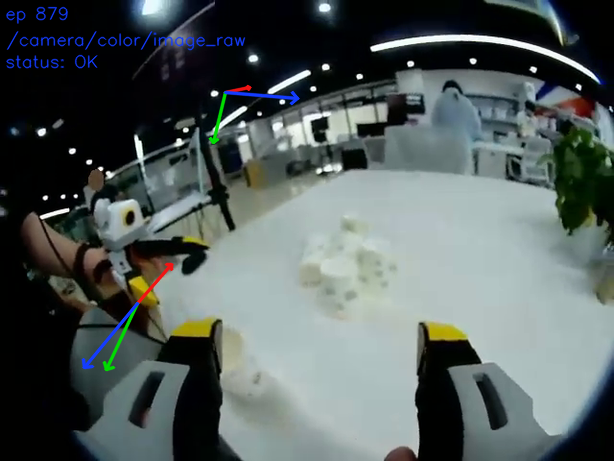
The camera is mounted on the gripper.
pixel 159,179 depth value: 14 feet
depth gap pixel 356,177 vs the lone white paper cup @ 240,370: 3 feet
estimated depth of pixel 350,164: 14 feet
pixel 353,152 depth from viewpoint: 14 feet
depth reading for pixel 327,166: 16 feet
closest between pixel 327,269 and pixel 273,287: pixel 327,269
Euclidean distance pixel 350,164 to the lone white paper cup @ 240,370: 15 feet
